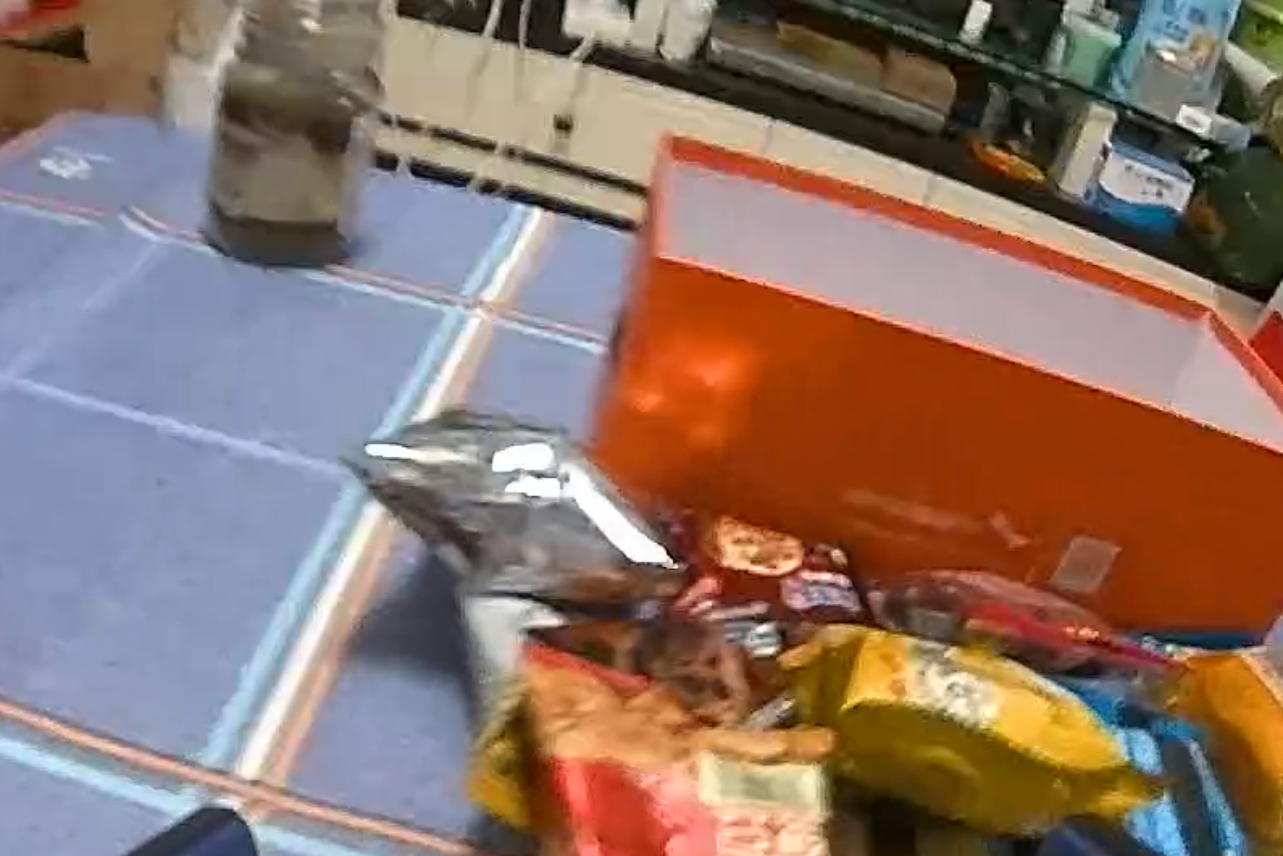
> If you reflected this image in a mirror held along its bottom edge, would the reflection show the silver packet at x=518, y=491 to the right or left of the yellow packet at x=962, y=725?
Left
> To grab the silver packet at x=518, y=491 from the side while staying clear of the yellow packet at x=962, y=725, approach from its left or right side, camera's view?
Left
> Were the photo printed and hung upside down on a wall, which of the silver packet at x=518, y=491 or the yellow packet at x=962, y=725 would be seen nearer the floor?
The silver packet
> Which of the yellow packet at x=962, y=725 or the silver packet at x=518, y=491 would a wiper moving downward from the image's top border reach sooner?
The silver packet
